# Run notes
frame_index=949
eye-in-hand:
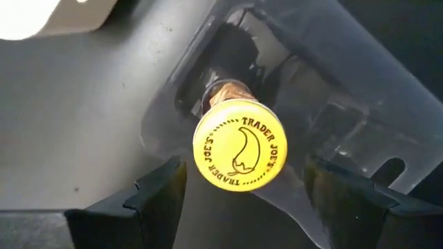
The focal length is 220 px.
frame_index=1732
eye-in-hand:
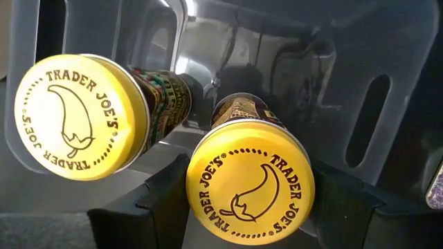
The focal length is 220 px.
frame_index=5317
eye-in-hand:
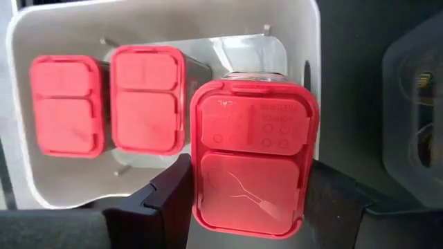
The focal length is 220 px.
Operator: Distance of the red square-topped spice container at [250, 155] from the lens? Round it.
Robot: 3in.
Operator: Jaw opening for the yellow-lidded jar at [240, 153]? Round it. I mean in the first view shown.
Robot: 2in.
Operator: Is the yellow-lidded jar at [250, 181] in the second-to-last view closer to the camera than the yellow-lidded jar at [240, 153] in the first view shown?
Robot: Yes.
